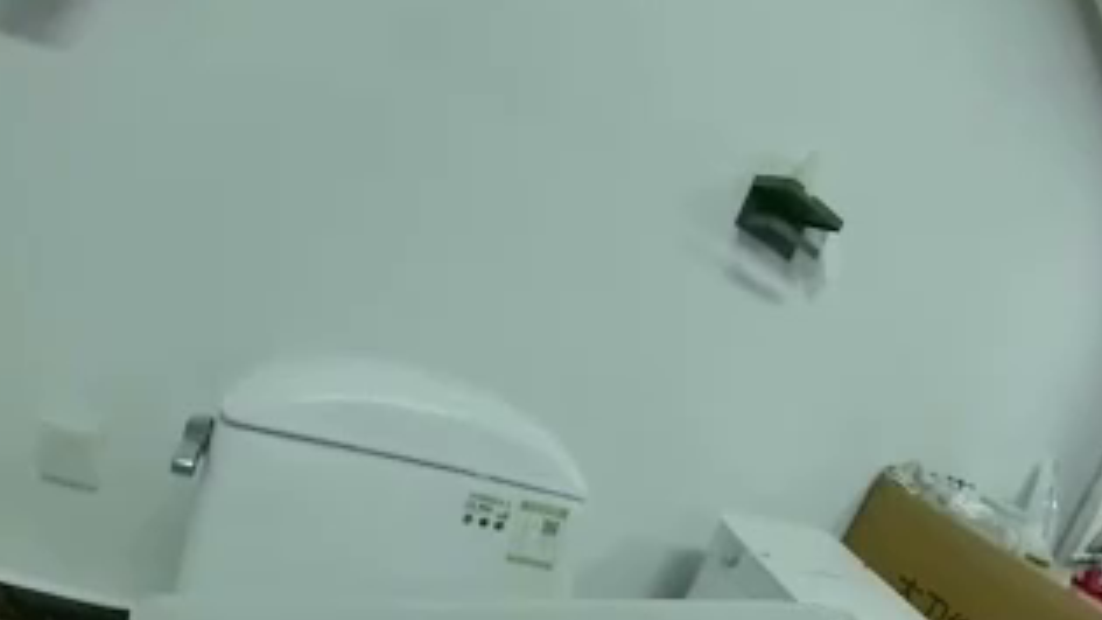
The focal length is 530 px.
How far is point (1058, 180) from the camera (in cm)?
150.8
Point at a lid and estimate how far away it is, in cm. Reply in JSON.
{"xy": [362, 404], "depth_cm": 44.4}
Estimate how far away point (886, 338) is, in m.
1.25
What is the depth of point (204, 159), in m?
0.53
